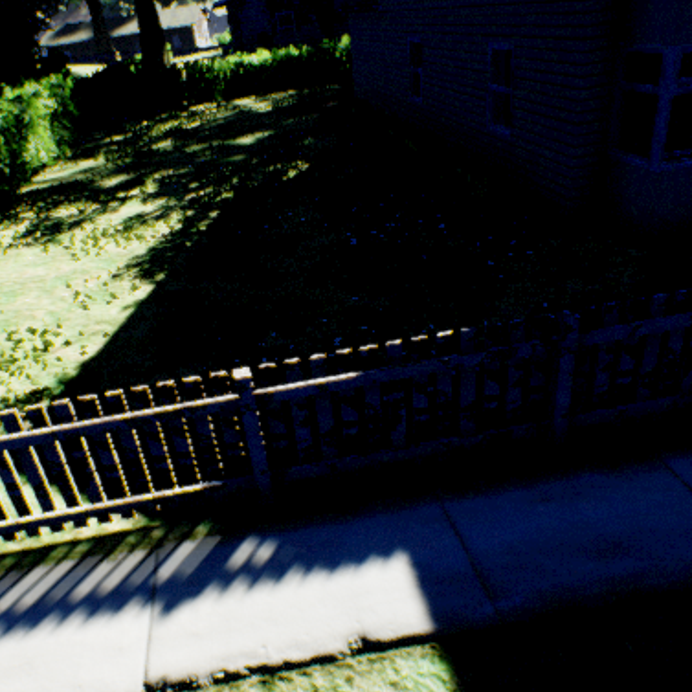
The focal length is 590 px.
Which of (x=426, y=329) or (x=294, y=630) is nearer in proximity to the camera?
(x=294, y=630)

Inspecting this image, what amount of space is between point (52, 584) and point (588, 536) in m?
3.88

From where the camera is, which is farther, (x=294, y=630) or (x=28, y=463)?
(x=28, y=463)

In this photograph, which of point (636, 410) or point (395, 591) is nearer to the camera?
point (395, 591)

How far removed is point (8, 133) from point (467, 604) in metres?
17.3

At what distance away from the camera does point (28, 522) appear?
179 inches

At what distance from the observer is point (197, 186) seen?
14.2 meters

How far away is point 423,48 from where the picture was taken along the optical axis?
14590 mm

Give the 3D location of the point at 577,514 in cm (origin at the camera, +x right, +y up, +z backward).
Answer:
(165, -122, -456)

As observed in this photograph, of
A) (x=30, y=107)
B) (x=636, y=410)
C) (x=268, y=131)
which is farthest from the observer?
(x=268, y=131)

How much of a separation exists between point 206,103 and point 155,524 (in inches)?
1103

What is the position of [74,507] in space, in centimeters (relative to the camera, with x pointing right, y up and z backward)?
(-222, -130, -461)

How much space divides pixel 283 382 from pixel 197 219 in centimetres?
674

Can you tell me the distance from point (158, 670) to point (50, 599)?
109cm

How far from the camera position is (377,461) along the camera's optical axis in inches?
196

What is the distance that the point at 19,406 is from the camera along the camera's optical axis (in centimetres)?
644

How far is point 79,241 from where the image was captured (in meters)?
11.4

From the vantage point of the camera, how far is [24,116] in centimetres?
1634

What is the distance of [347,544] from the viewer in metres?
4.42

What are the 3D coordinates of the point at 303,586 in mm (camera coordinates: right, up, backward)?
(-318, -1652, -4131)

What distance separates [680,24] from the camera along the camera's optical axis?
24.9ft

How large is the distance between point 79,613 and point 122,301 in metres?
5.57

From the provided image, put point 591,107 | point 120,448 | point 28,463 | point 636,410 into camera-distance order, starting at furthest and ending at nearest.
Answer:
point 591,107, point 120,448, point 636,410, point 28,463
